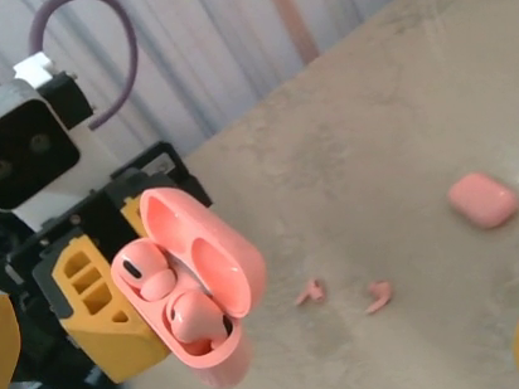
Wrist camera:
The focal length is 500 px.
<question>Counting objects from the left edge of the photo, would the pink earbud at (x=151, y=275) be counted before the lid at (x=229, y=266)?</question>
<answer>yes</answer>
<question>Want the pink earbud at (x=151, y=275) farther from the image centre? Push it from which side, left or right?</question>
<answer>right</answer>
